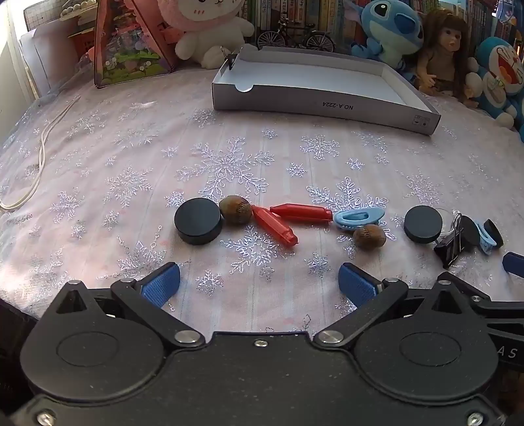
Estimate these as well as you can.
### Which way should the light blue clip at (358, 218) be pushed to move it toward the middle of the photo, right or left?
left

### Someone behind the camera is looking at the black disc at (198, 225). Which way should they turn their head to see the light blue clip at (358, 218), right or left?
right

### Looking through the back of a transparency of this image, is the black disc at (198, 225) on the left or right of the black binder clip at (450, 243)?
right

